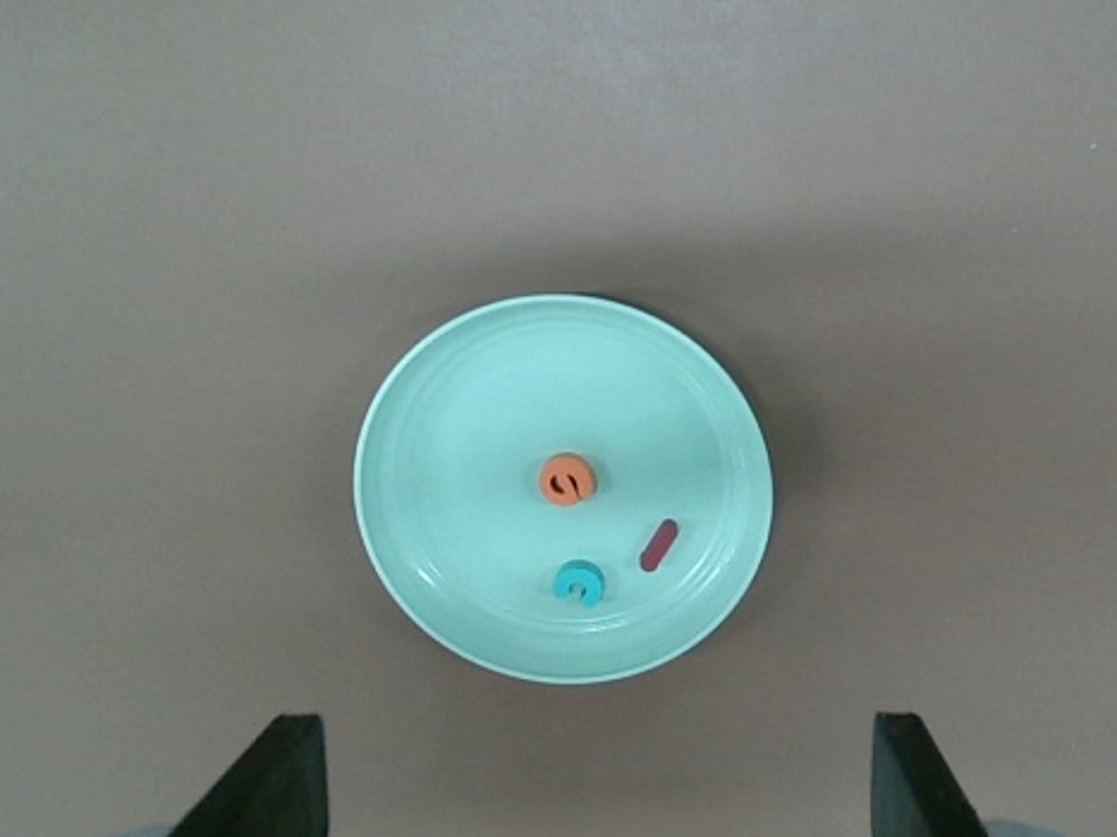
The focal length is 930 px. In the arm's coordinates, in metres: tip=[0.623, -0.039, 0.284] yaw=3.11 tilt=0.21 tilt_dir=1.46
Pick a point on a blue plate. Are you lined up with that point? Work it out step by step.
Blue plate: at (534, 587)
Spot straight below the gripper: (647, 340)
Gap right in the image ≈ -0.060 m
Gap up in the image ≈ -0.129 m
Image right, in the arm's axes = (cos(yaw), sin(yaw)) = (cos(3.11), sin(3.11)) = (-1.000, 0.032)
Image up, in the arm's axes = (-sin(yaw), cos(yaw)) = (-0.032, -1.000)
Move = gap right × image right + gap up × image up = -0.060 × (-1.000, 0.032) + (-0.129) × (-0.032, -1.000) = (0.064, 0.127) m
Goal = tip + move = (0.623, -0.039) + (0.064, 0.127) = (0.687, 0.088) m
Length of the move = √(0.064² + 0.127²) = 0.142 m
Lined up (within 0.02 m)? 0.142 ≥ 0.02, so no
